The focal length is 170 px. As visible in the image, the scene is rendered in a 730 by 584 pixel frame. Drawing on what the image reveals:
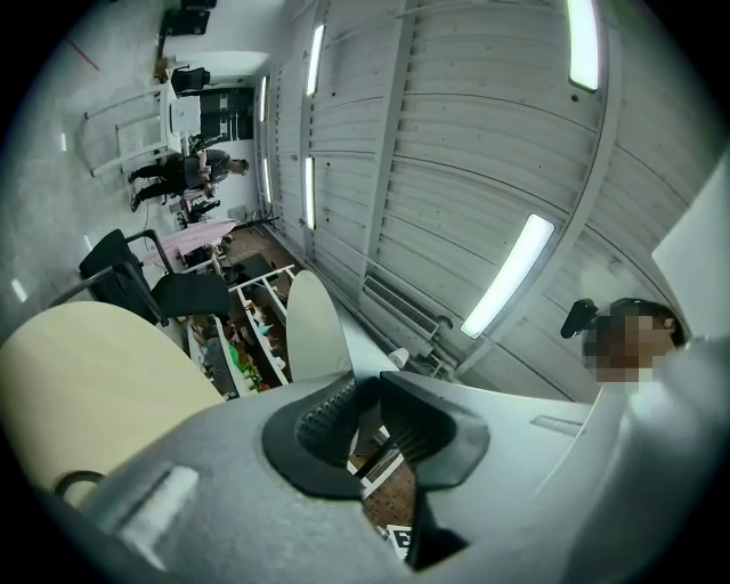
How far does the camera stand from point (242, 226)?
1.58 m

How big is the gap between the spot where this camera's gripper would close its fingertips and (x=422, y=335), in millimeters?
2191

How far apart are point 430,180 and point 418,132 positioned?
1.789 feet

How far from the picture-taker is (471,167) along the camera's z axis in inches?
47.75

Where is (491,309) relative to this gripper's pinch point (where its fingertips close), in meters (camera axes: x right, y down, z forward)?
(1.020, 0.127, 1.127)

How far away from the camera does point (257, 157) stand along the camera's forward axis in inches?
153.77

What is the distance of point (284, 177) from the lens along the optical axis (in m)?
3.84

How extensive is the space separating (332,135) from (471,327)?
3.28 m

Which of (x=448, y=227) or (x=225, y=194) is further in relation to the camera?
(x=225, y=194)

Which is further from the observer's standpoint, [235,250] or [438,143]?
[235,250]

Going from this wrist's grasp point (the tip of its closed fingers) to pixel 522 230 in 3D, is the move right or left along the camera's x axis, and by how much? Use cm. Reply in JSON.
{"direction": "right", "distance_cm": 104.2}

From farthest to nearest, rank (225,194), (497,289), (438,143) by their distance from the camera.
(225,194) → (438,143) → (497,289)

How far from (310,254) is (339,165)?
7.354 ft

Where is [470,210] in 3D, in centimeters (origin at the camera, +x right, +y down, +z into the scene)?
(98.0, -73.1, 140.0)

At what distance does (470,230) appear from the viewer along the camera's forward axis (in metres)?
1.48

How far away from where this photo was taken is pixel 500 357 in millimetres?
1636

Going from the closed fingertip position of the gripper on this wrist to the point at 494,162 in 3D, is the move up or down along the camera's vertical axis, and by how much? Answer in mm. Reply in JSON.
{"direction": "up", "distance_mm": 1114}

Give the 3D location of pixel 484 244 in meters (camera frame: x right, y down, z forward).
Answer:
(1.118, -0.412, 1.428)

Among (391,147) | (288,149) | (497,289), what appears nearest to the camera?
(497,289)

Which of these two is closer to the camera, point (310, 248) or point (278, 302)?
point (278, 302)

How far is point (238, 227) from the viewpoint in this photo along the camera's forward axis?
1559 millimetres

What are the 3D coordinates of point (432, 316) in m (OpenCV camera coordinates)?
(0.867, 0.375, 2.151)

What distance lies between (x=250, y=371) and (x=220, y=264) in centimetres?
287.1

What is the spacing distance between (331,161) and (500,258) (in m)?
2.81

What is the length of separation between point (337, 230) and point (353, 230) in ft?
1.57

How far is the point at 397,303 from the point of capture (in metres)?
2.28

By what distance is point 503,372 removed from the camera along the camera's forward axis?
1644mm
